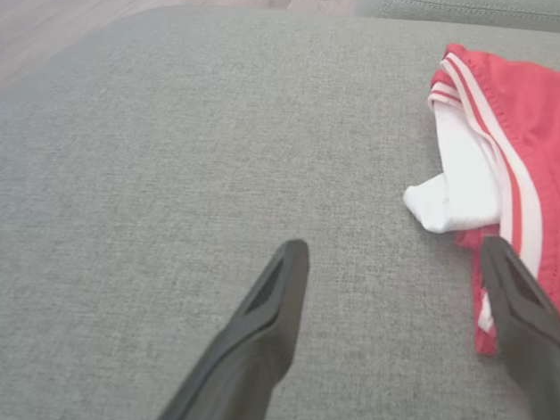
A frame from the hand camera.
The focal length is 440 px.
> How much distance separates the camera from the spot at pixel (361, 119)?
Its depth is about 24.6cm.
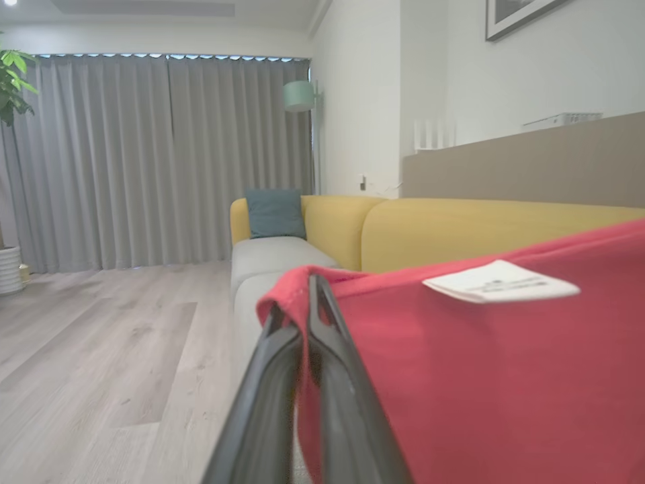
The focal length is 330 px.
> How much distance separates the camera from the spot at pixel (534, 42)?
Its depth is about 131.8cm.
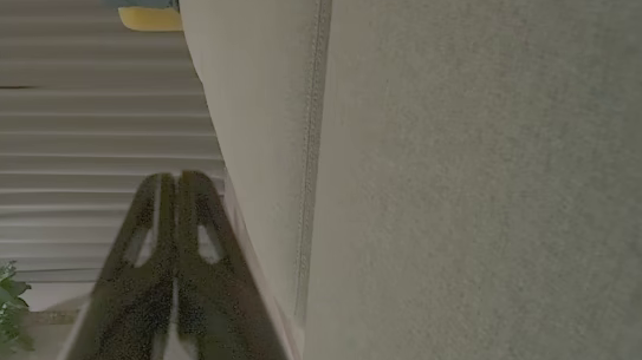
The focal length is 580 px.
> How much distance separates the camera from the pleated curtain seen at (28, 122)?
Its depth is about 367.7cm.
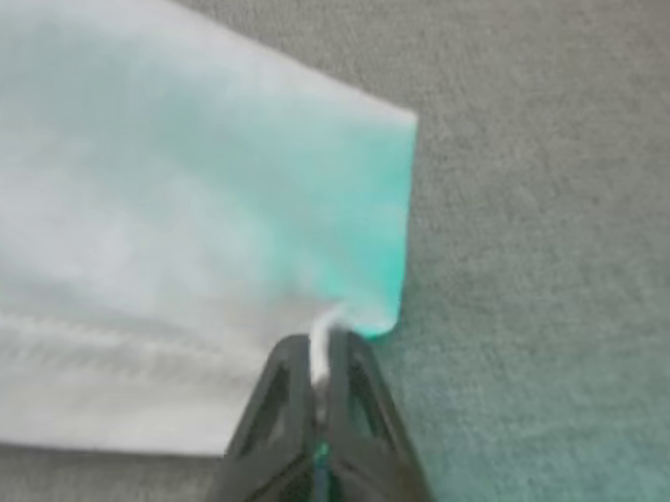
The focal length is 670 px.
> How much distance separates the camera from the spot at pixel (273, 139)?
Its depth is about 9.9cm.
